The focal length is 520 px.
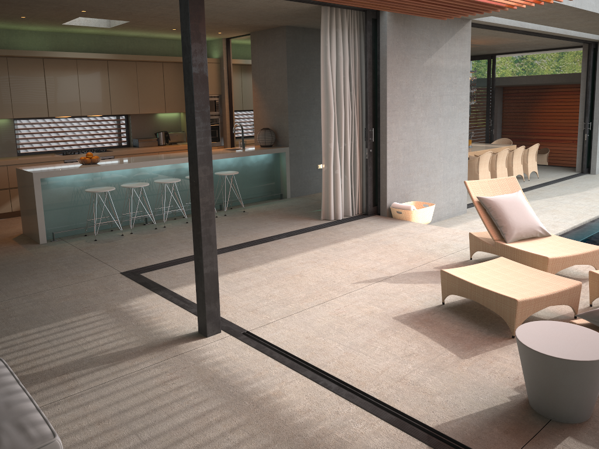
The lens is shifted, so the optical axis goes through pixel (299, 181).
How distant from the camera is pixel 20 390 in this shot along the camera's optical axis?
7.76 ft

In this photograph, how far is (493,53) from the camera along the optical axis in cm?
1528

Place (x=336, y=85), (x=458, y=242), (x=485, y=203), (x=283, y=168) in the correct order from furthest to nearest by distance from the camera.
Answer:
(x=283, y=168)
(x=336, y=85)
(x=458, y=242)
(x=485, y=203)

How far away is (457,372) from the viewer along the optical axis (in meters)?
3.22

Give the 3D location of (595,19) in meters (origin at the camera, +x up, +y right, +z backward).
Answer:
(2.78, 5.08, -8.86)

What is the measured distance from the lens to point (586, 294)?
441 centimetres

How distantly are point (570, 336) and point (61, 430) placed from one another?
2756mm

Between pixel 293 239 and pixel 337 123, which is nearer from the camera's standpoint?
pixel 293 239

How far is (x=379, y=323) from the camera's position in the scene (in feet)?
13.0

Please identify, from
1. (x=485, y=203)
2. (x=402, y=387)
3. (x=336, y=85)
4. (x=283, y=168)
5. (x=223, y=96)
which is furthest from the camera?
(x=223, y=96)

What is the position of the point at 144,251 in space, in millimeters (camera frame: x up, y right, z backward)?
(-815, -1809, -6021)

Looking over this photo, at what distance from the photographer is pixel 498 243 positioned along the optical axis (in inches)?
199

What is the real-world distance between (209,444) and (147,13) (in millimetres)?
6175

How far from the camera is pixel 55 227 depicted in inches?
264

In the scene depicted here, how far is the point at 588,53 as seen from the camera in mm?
12815

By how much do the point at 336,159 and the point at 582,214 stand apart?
4.58 m

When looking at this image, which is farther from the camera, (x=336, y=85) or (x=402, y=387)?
(x=336, y=85)

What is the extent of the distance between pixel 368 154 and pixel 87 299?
431 centimetres

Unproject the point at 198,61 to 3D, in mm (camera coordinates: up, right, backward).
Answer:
(803, -682, -3475)

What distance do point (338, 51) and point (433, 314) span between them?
419 centimetres

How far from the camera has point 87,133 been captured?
372 inches

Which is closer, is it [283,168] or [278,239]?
[278,239]

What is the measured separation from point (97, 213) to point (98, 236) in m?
0.43
